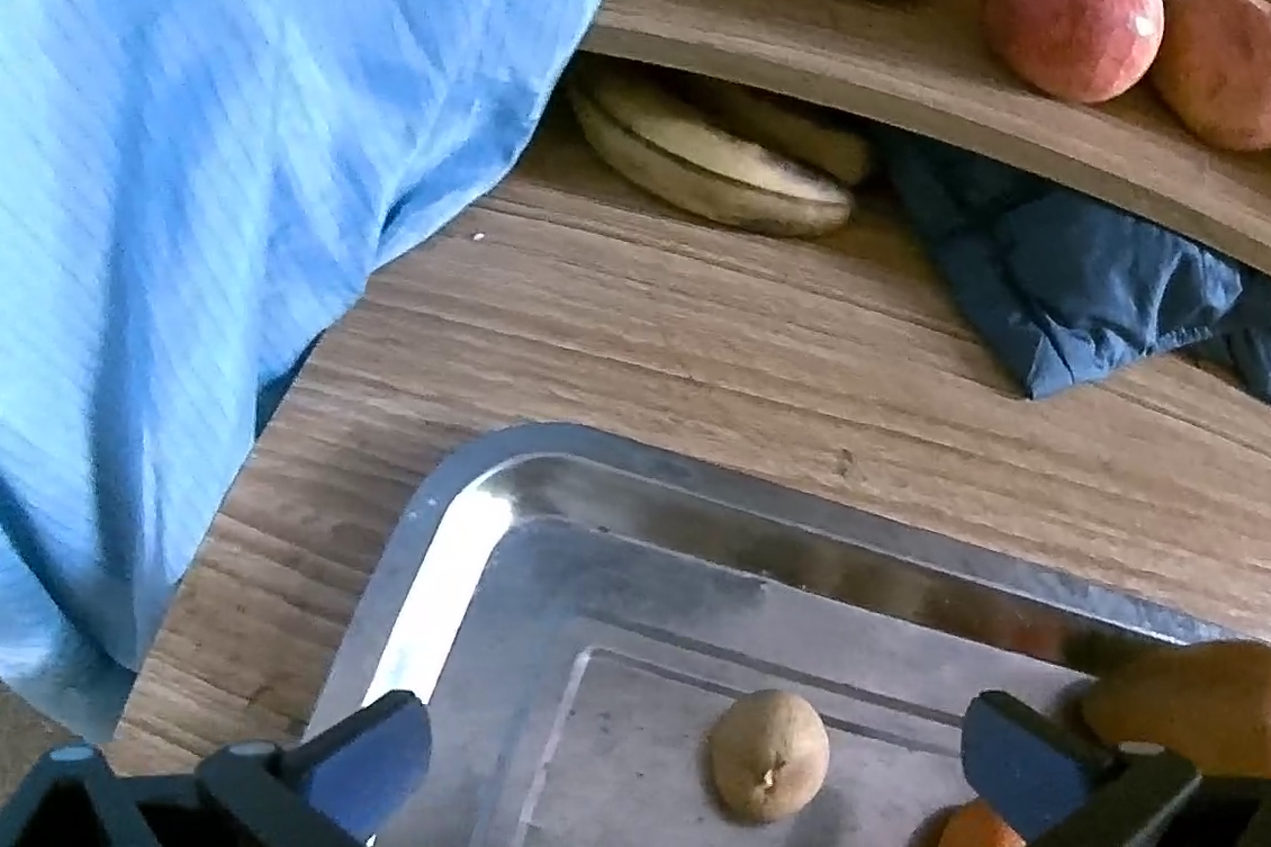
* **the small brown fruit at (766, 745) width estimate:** 27 millimetres
